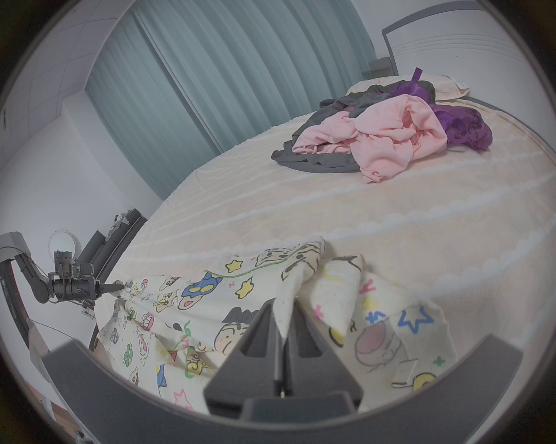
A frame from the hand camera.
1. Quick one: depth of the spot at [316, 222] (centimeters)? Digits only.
18
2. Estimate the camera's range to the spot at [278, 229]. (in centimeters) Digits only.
20
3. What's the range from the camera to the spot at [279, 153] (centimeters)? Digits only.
39
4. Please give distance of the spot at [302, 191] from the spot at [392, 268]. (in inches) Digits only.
7
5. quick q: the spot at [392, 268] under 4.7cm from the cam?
No.
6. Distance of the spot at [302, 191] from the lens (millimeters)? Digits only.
244
